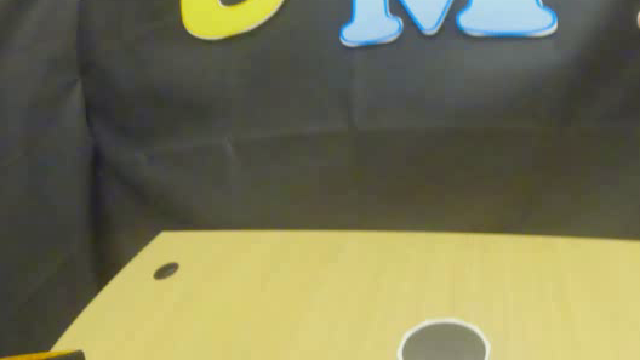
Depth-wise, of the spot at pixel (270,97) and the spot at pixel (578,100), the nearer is the spot at pixel (578,100).
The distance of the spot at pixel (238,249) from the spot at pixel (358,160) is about 28.5 centimetres.
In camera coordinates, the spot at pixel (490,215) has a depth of 60.5 centimetres.
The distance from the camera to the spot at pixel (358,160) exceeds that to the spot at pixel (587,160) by 15.3 centimetres.
